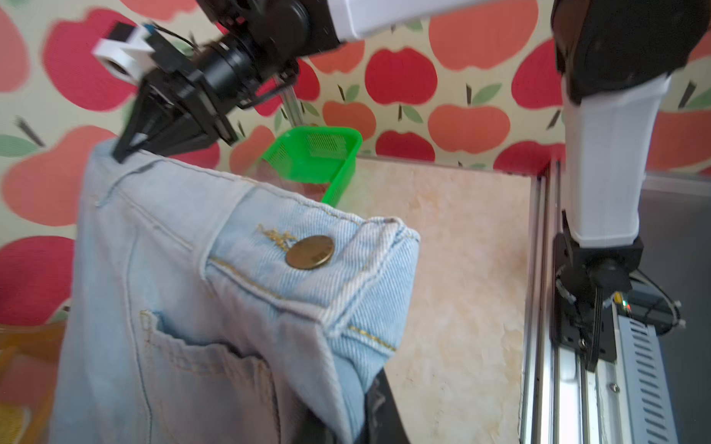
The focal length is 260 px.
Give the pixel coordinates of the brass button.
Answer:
(310, 253)

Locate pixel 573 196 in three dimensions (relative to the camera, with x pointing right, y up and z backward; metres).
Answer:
(0.245, 0.027, -0.295)

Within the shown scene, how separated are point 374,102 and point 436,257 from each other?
43.8 cm

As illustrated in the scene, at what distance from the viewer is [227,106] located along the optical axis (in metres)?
0.24

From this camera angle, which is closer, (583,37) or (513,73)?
(583,37)

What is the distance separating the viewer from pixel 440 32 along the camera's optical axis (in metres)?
0.53

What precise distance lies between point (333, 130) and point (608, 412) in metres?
0.71

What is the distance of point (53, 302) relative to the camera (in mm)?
451

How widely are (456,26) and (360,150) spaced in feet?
1.36

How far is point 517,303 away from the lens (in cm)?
43.5

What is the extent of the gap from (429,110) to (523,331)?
0.50 m

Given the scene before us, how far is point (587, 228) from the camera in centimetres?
30.9

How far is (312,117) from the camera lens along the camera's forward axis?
2.797 feet

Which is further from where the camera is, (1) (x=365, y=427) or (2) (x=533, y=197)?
(2) (x=533, y=197)

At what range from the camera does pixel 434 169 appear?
2.214 ft

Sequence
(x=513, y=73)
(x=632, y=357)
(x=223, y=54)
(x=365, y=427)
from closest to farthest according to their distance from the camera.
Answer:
(x=365, y=427), (x=223, y=54), (x=632, y=357), (x=513, y=73)

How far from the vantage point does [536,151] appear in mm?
615

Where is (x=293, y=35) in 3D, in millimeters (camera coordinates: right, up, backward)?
(-52, 144, -207)
